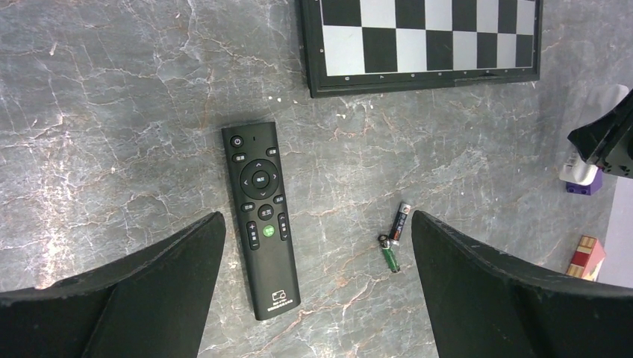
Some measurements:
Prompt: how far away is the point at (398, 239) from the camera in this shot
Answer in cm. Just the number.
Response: 31.9

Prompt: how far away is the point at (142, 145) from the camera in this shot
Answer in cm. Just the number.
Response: 20.5

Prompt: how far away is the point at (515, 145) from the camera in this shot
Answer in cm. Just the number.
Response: 41.6

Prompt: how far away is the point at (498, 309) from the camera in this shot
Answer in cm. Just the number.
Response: 7.7

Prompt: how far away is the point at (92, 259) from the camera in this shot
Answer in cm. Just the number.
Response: 19.9

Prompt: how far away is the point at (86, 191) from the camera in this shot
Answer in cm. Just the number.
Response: 19.3

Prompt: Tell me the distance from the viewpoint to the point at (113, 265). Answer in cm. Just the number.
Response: 8.9

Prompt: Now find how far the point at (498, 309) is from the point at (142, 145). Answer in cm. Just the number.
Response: 20.9

